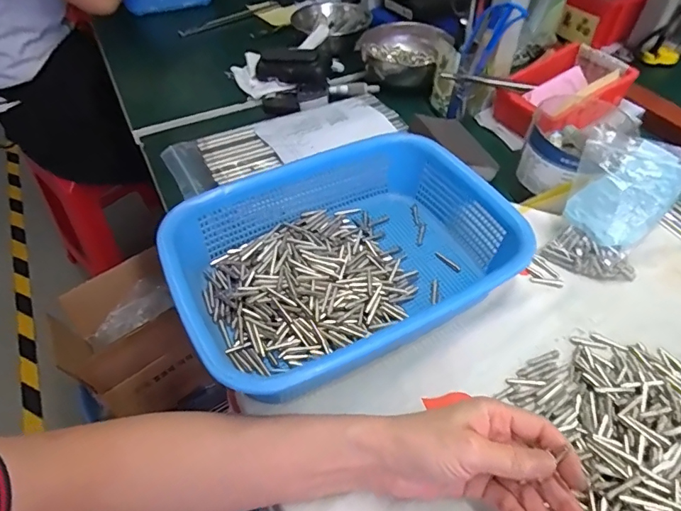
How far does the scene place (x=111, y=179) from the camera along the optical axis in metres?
1.110

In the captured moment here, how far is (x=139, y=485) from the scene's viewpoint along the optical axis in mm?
282

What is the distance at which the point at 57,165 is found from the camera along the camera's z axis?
1000 millimetres

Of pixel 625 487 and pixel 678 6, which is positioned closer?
pixel 625 487

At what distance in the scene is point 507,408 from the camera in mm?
296

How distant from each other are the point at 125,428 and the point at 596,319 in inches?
15.45

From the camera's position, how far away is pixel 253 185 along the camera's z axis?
0.421 meters

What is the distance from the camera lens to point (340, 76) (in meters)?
0.689

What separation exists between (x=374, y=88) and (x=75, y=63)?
2.039ft

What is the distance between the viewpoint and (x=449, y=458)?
27.1cm

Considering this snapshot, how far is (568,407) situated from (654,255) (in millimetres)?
203

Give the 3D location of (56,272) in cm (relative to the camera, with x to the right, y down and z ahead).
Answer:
(-86.6, 5.1, 137.3)

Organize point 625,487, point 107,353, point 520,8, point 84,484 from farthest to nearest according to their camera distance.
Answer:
point 107,353 > point 520,8 > point 625,487 > point 84,484

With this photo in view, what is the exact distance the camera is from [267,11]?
856mm

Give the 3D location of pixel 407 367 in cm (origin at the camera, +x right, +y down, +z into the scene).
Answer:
(5.5, 9.2, 37.7)

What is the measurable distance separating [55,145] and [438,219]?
2.881 ft

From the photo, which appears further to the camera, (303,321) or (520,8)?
(520,8)

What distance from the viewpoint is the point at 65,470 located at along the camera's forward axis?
27.0 centimetres

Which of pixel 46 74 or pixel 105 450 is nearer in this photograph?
pixel 105 450

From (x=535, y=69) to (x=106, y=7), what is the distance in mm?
767

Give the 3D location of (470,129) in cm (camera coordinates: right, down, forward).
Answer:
(17.4, -16.9, 61.3)

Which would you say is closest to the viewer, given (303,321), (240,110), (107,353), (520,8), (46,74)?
(303,321)

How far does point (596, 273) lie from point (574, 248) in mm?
30
